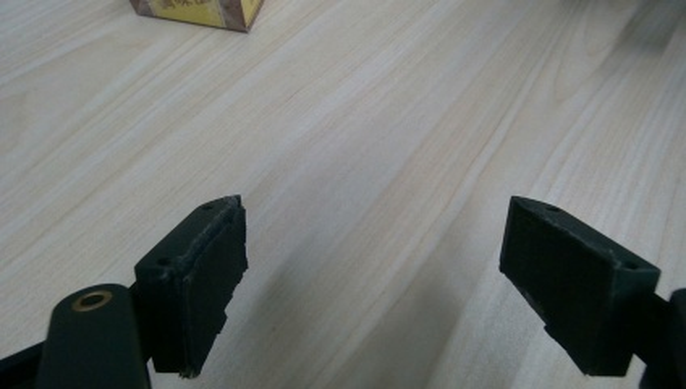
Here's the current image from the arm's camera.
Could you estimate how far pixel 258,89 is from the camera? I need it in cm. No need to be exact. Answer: Depth: 16 centimetres.
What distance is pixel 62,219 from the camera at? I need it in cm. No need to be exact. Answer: I'd say 13 centimetres.
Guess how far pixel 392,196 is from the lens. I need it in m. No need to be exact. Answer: I'd say 0.13 metres.
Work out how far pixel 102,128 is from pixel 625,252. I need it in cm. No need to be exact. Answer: 18 centimetres or so.
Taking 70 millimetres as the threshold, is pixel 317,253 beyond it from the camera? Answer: Yes.
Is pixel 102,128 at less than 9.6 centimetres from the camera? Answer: No.
